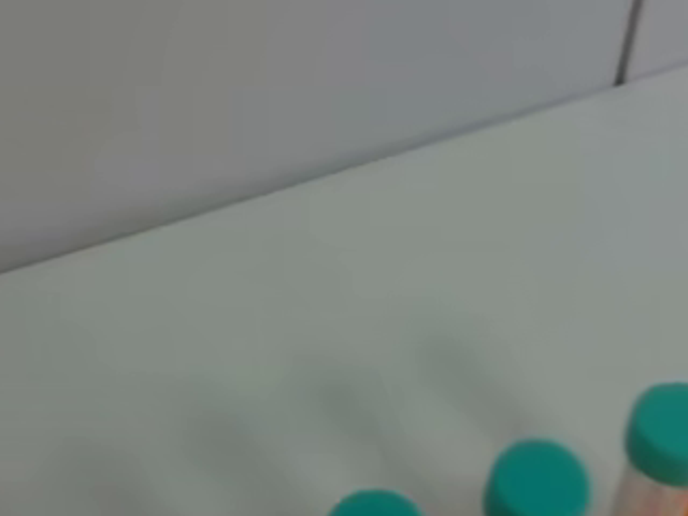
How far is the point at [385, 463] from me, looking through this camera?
~37.3 cm
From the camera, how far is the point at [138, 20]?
~36.4 cm
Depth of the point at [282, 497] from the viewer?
~36.6 cm
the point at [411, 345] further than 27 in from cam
no
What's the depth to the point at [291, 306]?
~41.2 cm
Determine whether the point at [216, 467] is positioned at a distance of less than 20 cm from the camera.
no
